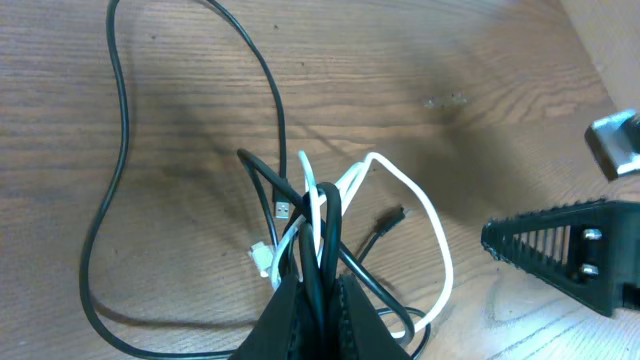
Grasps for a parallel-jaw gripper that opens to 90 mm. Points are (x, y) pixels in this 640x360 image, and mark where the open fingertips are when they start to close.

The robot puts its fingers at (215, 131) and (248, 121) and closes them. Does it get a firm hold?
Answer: No

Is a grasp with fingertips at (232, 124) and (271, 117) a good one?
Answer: No

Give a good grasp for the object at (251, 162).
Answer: [[236, 173], [268, 161]]

